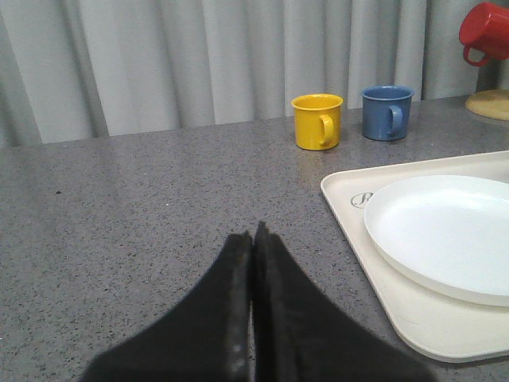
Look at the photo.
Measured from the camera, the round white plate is 0.386 meters away.
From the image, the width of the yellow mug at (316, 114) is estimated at 0.066 meters.
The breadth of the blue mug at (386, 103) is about 0.066 meters.
